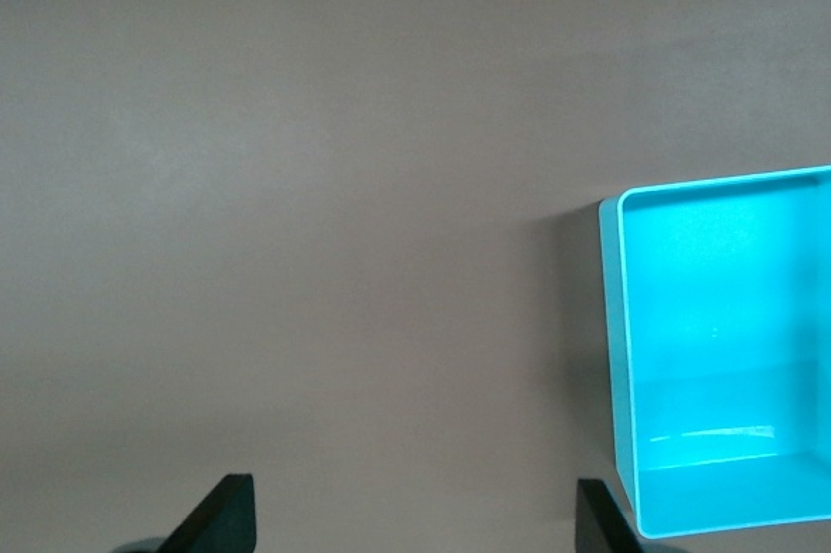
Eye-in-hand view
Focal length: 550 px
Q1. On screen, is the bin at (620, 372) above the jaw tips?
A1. Yes.

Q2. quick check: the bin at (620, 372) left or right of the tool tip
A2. Aligning the TCP with the bin at (620, 372) requires a shift to the right.

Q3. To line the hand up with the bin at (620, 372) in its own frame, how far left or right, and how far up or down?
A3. The sideways and vertical offset from the gripper's axis to the bin at (620, 372) is 17.2 centimeters to the right and 6.2 centimeters down.

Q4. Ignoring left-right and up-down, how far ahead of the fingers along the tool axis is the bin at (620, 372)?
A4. The gripper's remaining advance to be level with the bin at (620, 372) is 35.7 centimeters.

